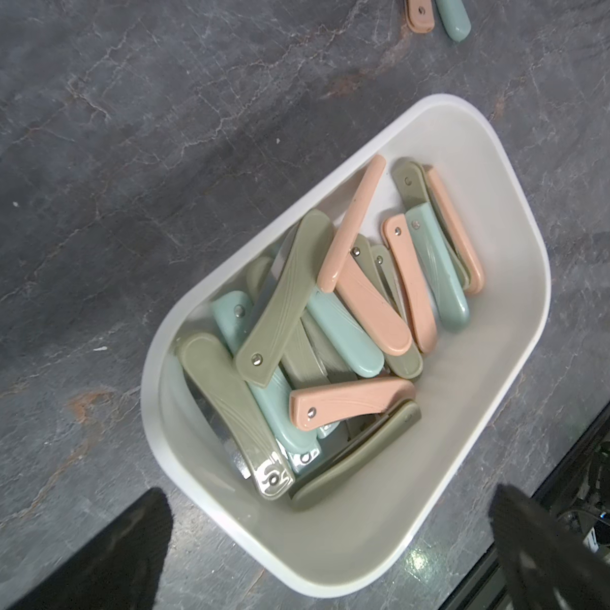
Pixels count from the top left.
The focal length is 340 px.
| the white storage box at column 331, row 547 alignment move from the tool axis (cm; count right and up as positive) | 0.1, -9.8 |
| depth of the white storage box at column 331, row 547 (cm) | 18.0 |
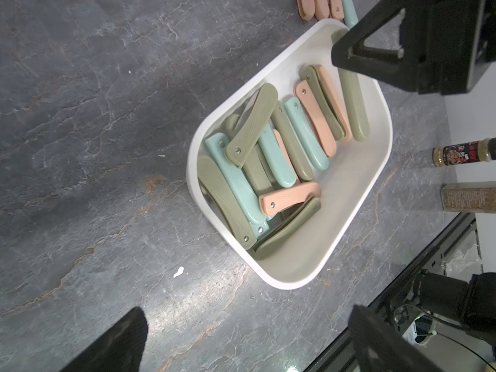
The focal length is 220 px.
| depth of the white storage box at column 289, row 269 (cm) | 21.1 |
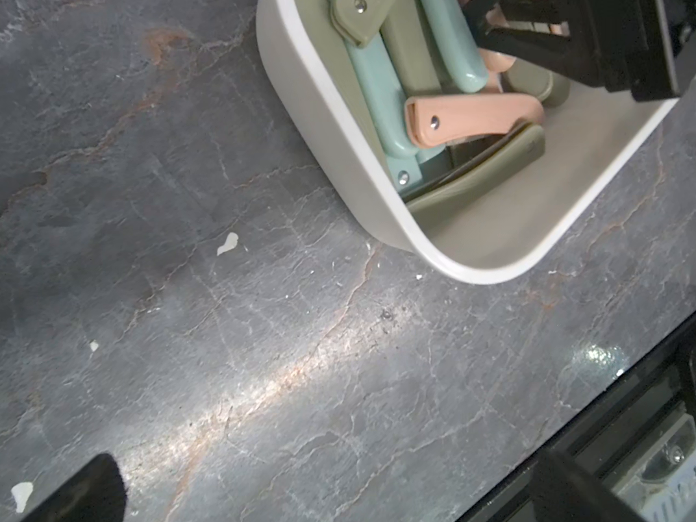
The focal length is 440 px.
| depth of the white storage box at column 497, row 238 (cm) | 19.1 |
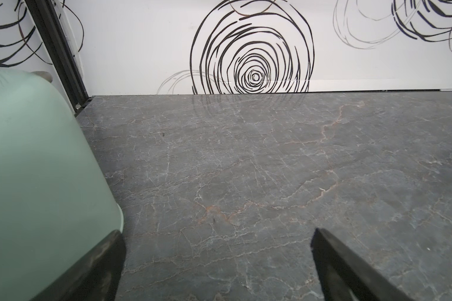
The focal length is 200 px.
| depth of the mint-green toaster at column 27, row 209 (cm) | 11.6 |
